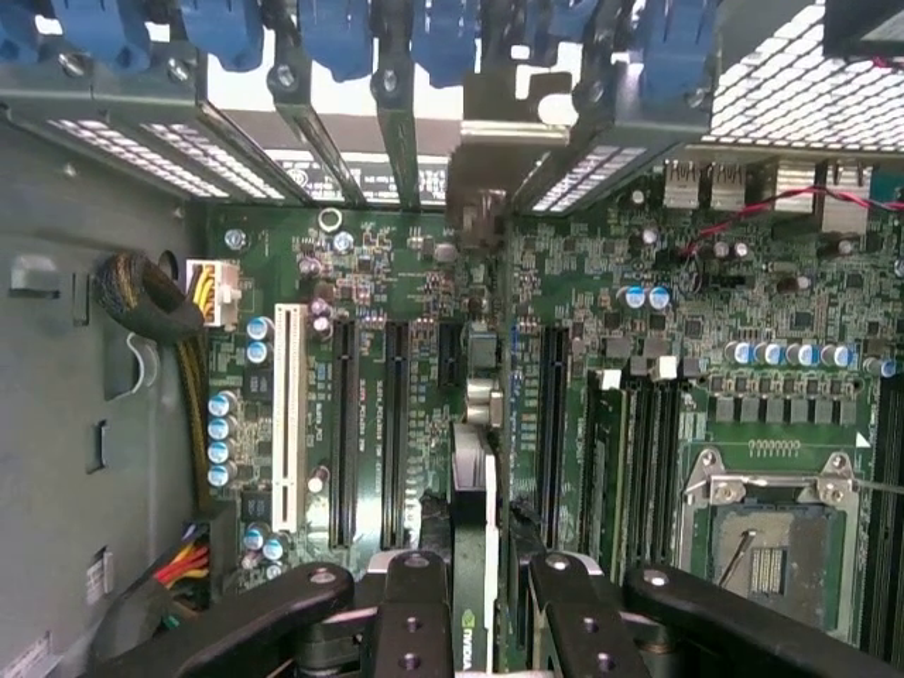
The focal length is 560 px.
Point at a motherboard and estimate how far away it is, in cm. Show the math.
Position in the image: (682, 382)
Endpoints: (211, 437), (876, 432)
Apparent size = sqrt((876 - 211)**2 + (437 - 432)**2) = 665 px
Actual size ~ 27.1 cm
Distance from the camera = focal length * actual size / apparent size = 560 * 27.1 / 665 = 22.8 cm
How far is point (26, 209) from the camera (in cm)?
12.8
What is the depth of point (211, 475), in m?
0.213
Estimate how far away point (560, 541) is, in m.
0.226
